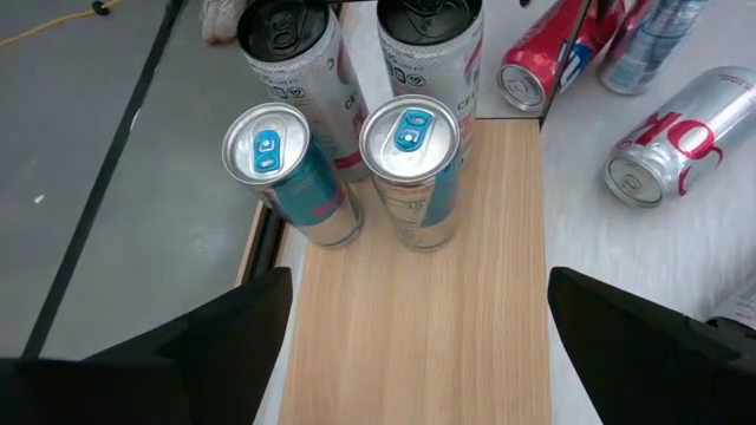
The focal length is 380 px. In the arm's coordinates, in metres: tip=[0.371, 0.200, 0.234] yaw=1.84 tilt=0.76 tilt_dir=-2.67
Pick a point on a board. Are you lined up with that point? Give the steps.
Board: at (421, 342)
Going straight down, the gripper lands at: (444, 338)
Error right in the picture ~ -0.018 m
Error up in the picture ~ -0.003 m
Picture right, in the arm's axes = (cos(yaw), sin(yaw)) = (cos(1.84), sin(1.84)) = (-0.266, 0.964)
Picture up, in the arm's axes = (-sin(yaw), cos(yaw)) = (-0.964, -0.266)
Move = error right * picture right + error up * picture up = -0.018 * (-0.266, 0.964) + (-0.003) * (-0.964, -0.266) = (0.008, -0.017) m
Target = tip + move = (0.371, 0.200) + (0.008, -0.017) = (0.379, 0.183) m
Length of the move = sqrt(0.008**2 + (-0.017)**2) = 0.019 m
Lined up (within 0.02 m)? 0.019 < 0.02, so yes
